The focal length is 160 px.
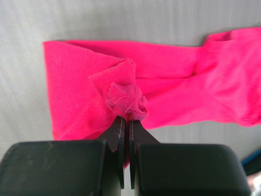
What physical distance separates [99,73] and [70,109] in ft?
0.268

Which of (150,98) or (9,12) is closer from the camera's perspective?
(9,12)

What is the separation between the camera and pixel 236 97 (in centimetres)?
30.1

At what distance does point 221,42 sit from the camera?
24.6 centimetres

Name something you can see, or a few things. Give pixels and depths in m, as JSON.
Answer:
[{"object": "shirt", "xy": [171, 82], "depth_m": 0.262}]

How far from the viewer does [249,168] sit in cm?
40.2

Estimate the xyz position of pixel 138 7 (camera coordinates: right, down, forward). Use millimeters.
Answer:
(10, -124, 217)

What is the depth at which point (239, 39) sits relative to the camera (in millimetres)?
271

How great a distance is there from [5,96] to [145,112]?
190mm

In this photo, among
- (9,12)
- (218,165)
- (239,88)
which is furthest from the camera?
(239,88)

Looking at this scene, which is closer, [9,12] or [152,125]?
[9,12]

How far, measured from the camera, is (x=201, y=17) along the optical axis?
0.821ft

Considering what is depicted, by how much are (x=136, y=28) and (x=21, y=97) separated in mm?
183

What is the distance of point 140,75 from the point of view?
247 millimetres

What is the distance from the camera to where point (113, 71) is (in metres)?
0.141

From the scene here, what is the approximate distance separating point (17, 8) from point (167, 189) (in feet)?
0.767

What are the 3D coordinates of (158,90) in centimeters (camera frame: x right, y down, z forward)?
(4.4, -1.2, 26.1)

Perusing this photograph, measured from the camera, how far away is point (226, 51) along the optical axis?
26.9 cm
